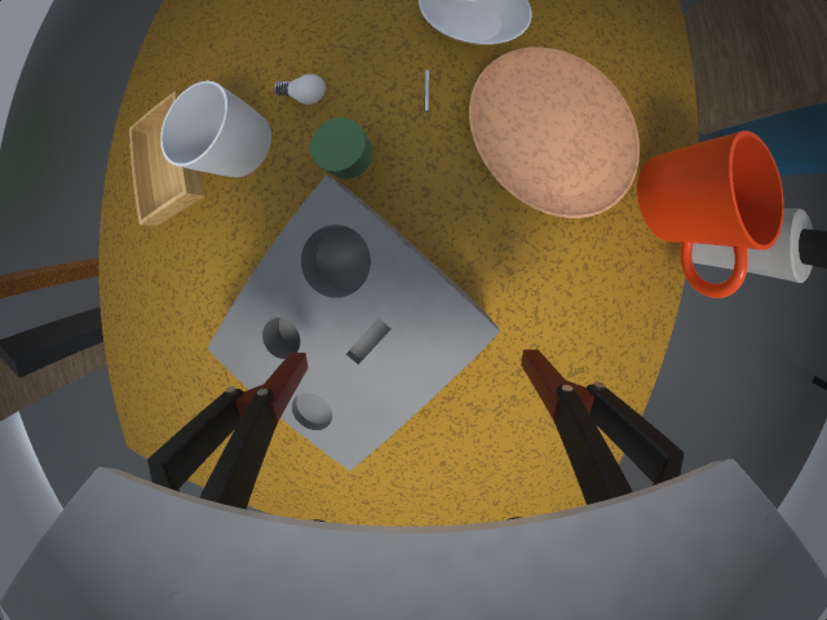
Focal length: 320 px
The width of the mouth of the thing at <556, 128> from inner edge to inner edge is 129 mm.
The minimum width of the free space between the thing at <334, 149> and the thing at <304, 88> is 28 mm.
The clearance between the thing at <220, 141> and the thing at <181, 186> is 16 mm.
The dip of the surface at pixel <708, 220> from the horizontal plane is 90 deg.
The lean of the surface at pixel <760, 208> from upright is 0 deg.
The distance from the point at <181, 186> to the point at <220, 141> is 102 mm.
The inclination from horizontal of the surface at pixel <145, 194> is 90 deg.
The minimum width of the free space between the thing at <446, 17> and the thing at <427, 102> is 30 mm.
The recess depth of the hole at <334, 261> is 26 mm.
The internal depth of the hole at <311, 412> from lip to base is 8 mm.
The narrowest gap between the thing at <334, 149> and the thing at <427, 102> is 43 mm.
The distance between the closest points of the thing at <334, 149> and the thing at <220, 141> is 44 mm.
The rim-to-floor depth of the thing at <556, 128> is 9 mm.
